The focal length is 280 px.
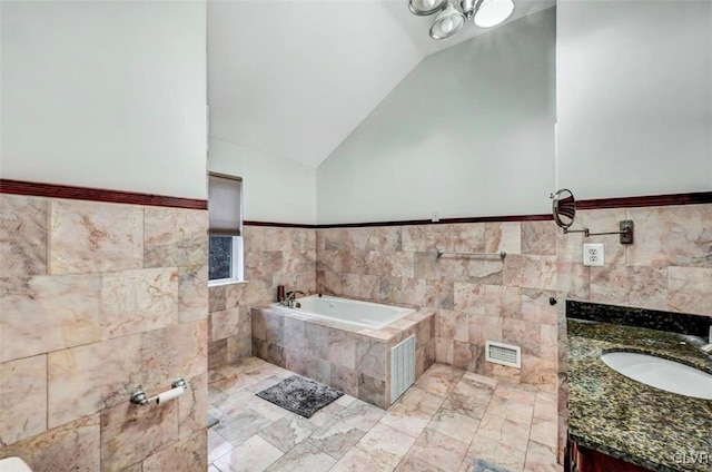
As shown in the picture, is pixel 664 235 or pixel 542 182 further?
pixel 542 182

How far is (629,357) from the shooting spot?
1.14 meters

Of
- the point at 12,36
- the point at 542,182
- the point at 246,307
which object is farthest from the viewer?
the point at 246,307

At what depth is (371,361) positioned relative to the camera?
234cm

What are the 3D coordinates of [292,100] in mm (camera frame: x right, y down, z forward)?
(-687, -1452, 3051)

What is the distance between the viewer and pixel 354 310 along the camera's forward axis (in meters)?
3.52

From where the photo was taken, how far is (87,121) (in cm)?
107

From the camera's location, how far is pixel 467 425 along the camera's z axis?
6.68 feet

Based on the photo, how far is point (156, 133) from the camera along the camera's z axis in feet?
4.09

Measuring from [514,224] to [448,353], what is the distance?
1468 millimetres

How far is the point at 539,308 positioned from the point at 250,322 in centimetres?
295

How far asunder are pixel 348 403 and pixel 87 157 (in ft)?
7.55

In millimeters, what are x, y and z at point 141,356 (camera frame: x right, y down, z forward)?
(-909, 512, 1205)

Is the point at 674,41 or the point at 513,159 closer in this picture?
the point at 674,41

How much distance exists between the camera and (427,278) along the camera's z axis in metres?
3.14

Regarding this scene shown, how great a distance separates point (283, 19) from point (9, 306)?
2.50 metres

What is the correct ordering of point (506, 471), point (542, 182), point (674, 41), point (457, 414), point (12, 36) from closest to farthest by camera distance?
point (12, 36) < point (674, 41) < point (506, 471) < point (457, 414) < point (542, 182)

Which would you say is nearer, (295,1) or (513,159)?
(295,1)

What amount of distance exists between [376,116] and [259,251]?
87.2 inches

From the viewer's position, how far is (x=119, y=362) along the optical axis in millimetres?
1146

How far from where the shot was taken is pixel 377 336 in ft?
7.70

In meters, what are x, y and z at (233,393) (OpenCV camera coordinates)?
(-1.08, 1.38, 2.48)

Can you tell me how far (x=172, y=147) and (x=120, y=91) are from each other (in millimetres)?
260
